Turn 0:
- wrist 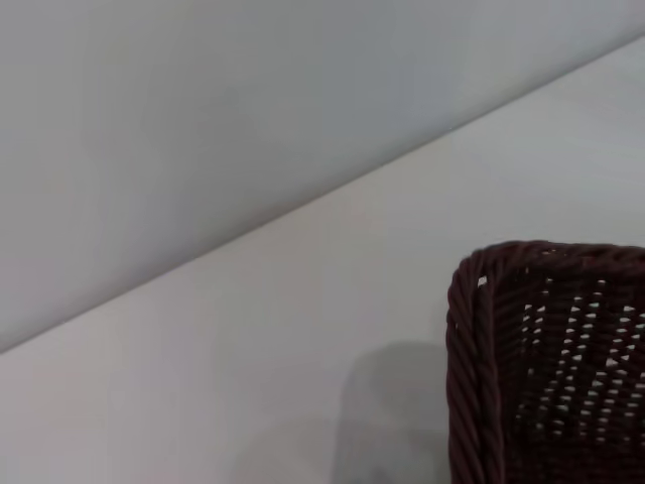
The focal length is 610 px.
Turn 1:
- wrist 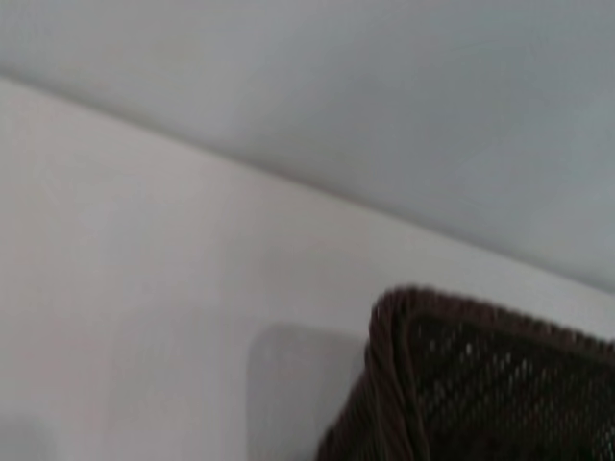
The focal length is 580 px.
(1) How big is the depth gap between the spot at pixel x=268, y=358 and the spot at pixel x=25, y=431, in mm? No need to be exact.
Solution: 86 mm
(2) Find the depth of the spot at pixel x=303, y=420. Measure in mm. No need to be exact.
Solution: 311 mm
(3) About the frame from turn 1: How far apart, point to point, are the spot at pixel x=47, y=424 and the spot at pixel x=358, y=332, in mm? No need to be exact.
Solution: 192 mm
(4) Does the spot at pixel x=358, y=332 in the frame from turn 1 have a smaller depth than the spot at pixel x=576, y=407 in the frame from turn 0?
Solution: No
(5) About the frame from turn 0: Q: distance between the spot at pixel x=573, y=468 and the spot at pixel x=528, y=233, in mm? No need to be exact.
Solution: 169 mm
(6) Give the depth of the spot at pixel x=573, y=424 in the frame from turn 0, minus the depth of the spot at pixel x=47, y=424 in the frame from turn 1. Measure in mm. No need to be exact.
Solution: 71 mm
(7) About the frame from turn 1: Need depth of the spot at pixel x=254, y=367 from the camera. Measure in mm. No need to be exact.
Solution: 315 mm
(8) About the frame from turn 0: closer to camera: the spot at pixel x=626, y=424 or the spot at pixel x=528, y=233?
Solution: The spot at pixel x=626, y=424
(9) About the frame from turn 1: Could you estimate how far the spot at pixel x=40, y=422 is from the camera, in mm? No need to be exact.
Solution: 243 mm
